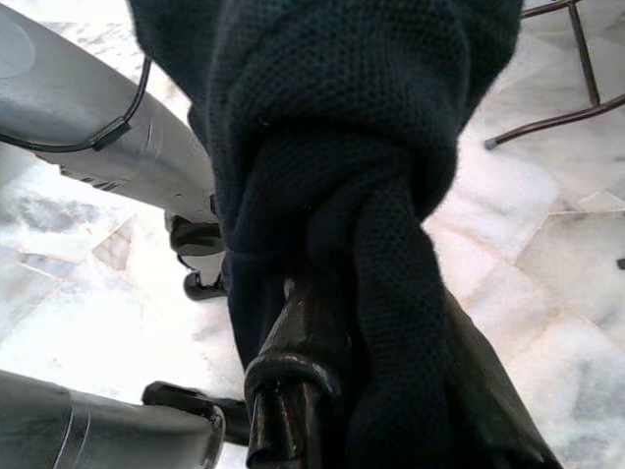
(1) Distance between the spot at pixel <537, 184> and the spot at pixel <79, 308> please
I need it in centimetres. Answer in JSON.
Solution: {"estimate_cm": 106.2}
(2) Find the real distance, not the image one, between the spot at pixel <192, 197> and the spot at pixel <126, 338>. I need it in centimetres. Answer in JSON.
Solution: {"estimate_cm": 57.3}
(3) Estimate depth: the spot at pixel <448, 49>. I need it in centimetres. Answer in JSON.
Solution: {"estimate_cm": 5.8}
